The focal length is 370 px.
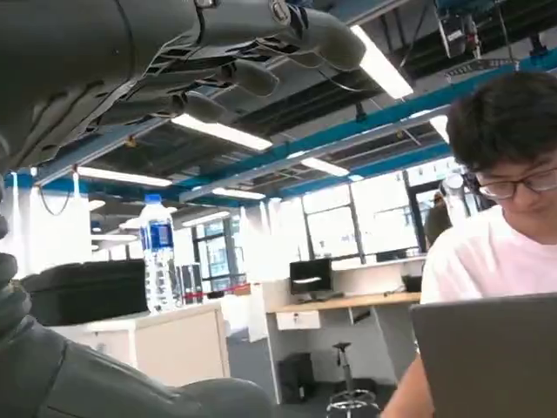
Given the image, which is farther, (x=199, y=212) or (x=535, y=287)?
(x=199, y=212)

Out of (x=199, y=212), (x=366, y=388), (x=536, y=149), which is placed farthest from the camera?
(x=199, y=212)

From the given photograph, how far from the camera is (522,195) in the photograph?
0.63 meters

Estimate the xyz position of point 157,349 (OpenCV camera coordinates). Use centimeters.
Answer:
(-19.1, 22.1, 57.9)

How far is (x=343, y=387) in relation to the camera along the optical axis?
2234mm

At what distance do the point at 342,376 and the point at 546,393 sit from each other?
2199 mm

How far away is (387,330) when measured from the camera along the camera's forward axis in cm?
216.4

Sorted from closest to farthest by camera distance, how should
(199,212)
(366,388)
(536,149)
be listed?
(536,149)
(366,388)
(199,212)

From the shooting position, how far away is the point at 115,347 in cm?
58.8

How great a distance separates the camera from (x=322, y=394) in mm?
2249

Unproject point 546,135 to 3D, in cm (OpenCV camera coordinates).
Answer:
(40.4, -11.1, 56.5)

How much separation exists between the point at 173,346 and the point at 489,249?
599mm

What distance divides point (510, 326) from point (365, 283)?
2186 millimetres

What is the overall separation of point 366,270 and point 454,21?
1675mm

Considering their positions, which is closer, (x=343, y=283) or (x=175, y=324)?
(x=175, y=324)

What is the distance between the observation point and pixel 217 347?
0.68 meters

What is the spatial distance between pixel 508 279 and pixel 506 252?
51mm

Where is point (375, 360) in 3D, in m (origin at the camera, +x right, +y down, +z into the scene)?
(0.562, 0.884, 2.164)

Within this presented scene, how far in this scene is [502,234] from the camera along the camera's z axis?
0.70 m

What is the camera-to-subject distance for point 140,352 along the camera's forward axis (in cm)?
55.8

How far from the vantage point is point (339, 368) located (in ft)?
7.41

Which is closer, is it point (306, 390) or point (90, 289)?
point (90, 289)

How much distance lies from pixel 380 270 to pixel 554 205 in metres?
1.76
